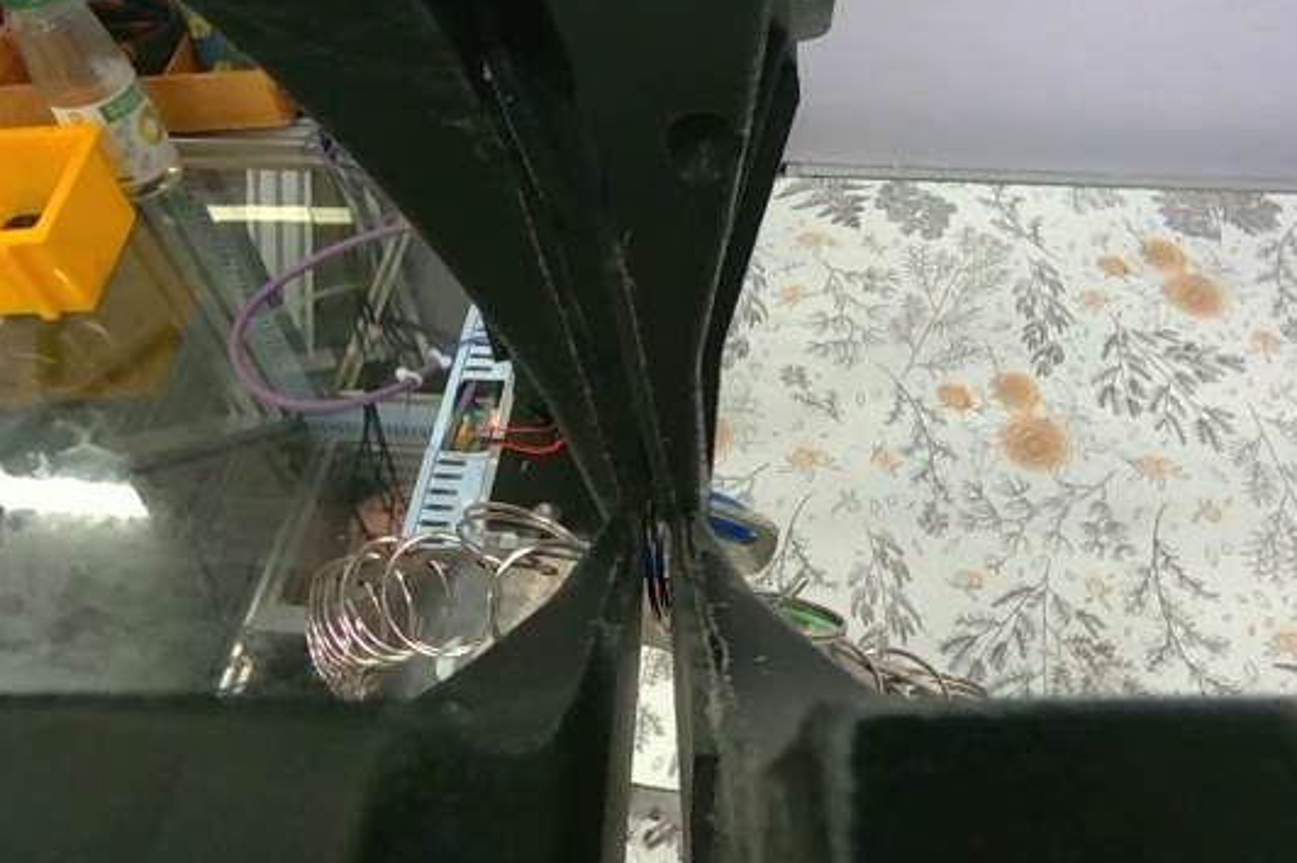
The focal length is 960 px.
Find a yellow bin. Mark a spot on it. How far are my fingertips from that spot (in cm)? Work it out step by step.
Where the fingertips would meet: at (660, 532), depth ≈ 14.9 cm
Yellow bin: at (3, 242), depth ≈ 60.5 cm
Ahead = object depth - fingertip depth = 60.5 - 14.9 = 45.6 cm
Right of the fingertips ≈ -42.3 cm
Down from the fingertips ≈ -12.8 cm
Straight-line distance = sqrt(ahead^2 + right^2 + down^2) = sqrt(45.6^2 + (-42.3)^2 + (-12.8)^2) = 63.5 cm
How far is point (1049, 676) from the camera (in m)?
0.481
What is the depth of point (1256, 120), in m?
0.733
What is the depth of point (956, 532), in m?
0.535
